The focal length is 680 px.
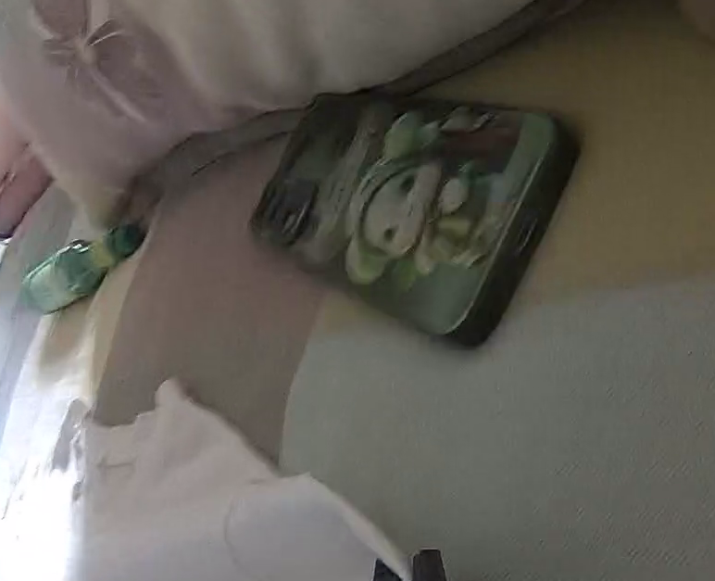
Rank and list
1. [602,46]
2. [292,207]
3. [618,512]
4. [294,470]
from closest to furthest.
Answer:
1. [618,512]
2. [602,46]
3. [294,470]
4. [292,207]

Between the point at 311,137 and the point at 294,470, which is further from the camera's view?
the point at 311,137

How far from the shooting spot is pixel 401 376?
0.210 meters

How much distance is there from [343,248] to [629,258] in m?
0.116

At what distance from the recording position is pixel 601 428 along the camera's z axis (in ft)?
0.483

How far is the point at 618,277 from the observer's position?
16.1cm

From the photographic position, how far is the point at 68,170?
0.485 metres

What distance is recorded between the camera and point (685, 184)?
0.510 feet

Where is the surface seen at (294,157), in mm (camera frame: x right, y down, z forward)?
(-29, -60, 310)

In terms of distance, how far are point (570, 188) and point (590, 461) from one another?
79 millimetres

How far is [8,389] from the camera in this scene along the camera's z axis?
29.73 inches

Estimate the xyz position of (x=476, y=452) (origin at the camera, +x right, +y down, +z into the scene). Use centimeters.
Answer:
(3.1, 4.2, 17.4)

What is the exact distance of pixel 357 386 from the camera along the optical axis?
22.5cm

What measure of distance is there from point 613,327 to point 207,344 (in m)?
0.219

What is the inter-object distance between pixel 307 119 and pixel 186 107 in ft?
0.218

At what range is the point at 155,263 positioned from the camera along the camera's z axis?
1.462 feet

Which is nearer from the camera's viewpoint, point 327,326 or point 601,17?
point 601,17
